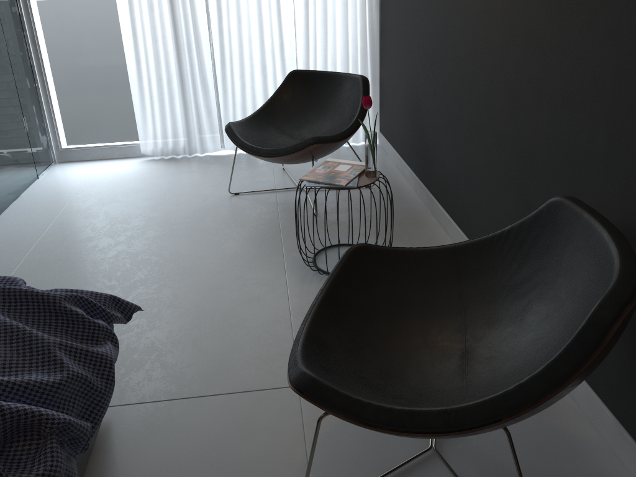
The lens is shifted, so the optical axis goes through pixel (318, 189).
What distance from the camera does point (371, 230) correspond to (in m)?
2.91

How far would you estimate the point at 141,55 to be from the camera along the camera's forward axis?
393 cm

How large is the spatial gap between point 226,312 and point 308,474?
1019mm

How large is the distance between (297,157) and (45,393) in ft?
6.74

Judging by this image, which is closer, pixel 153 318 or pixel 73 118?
pixel 153 318

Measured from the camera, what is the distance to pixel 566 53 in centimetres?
164

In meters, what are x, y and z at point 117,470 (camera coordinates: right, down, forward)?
(-0.57, 0.79, 1.55)

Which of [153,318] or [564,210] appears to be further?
[153,318]

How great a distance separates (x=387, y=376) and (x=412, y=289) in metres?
0.34

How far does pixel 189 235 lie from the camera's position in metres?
2.93

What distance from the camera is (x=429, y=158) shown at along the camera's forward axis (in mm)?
3075

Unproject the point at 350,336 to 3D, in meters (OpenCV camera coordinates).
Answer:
(0.09, 0.42, 1.57)

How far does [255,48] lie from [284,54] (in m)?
0.22

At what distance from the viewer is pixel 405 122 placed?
353 cm

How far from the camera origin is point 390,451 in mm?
1573

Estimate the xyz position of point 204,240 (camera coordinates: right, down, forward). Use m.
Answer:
(-0.60, 0.27, 2.87)

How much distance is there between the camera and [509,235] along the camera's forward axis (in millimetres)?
1634

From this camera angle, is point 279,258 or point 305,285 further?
point 279,258

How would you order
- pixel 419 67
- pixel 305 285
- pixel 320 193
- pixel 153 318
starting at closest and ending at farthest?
pixel 153 318 → pixel 305 285 → pixel 419 67 → pixel 320 193

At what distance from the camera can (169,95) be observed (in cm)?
405

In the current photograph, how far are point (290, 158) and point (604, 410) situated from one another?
6.33 ft

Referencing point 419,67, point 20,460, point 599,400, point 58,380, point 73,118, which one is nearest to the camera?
point 20,460

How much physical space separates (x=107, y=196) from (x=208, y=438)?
2.24 m
